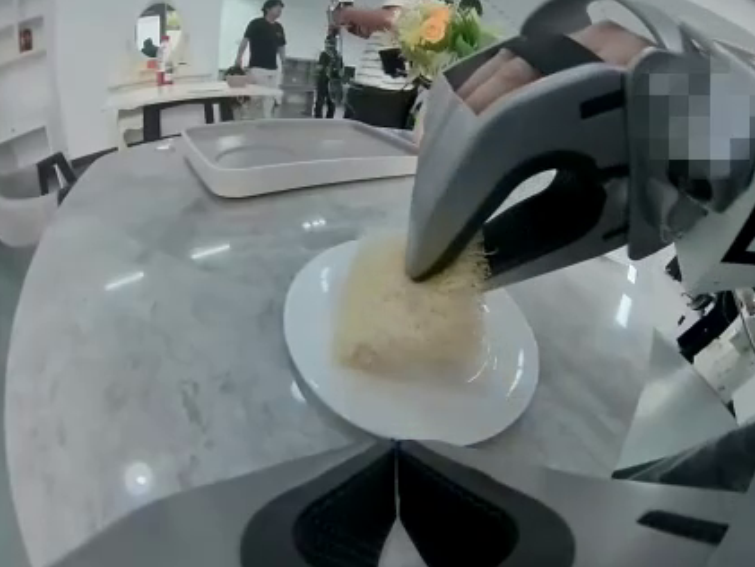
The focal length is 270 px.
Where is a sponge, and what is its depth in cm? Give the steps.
Location: (397, 327)
Endpoints: (340, 301), (483, 310)
Size in pixels = √((483 − 340)² + (310 − 301)²) = 143 px
True size ≈ 6.5 cm
Depth = focal length × true size / size in pixels = 270 × 6.5 / 143 = 12.3 cm
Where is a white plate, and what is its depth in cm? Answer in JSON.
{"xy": [476, 409], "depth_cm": 12.1}
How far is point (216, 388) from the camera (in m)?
0.104
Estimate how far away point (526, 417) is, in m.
0.131
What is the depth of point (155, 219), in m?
0.174
